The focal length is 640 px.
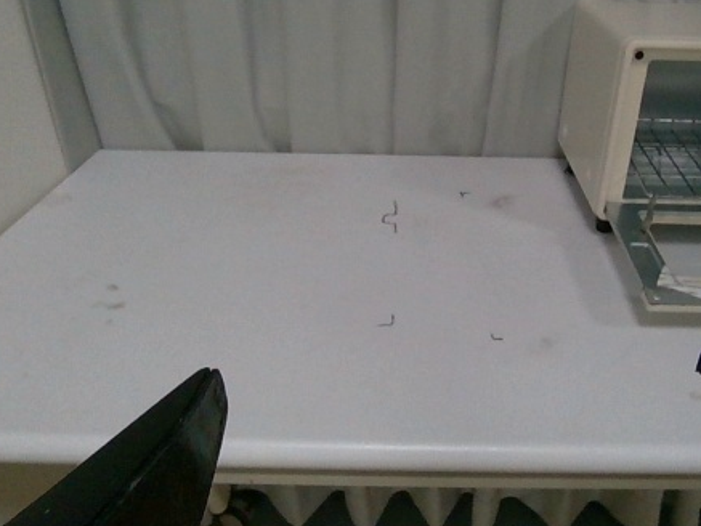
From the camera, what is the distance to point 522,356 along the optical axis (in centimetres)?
47.8

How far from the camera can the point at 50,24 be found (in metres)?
0.732

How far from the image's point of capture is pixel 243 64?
749 millimetres

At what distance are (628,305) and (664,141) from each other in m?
0.292

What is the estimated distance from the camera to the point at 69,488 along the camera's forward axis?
0.256 ft

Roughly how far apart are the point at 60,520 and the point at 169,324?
1.548ft

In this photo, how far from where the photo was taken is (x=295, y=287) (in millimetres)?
565

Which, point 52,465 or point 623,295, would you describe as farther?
point 623,295

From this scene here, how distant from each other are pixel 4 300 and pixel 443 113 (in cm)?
49.4

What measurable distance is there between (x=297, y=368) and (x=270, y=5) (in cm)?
43.9

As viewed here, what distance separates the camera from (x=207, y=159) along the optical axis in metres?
0.803

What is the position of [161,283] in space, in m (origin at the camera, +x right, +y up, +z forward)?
(-0.164, -0.017, 0.579)

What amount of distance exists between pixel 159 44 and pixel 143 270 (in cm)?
31.1

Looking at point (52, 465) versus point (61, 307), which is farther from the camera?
point (61, 307)

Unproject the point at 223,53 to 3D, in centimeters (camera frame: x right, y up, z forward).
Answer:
(-14.5, 24.2, 74.6)

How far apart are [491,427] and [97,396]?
273mm

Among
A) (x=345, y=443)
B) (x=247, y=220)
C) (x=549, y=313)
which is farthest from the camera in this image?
(x=247, y=220)

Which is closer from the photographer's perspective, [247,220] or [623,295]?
[623,295]

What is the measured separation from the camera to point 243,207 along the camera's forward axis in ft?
2.294

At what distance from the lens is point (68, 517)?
73 mm

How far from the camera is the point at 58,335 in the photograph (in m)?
0.523

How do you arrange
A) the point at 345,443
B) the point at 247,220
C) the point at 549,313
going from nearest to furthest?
1. the point at 345,443
2. the point at 549,313
3. the point at 247,220

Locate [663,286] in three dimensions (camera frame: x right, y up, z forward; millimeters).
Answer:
(241, -18, 472)
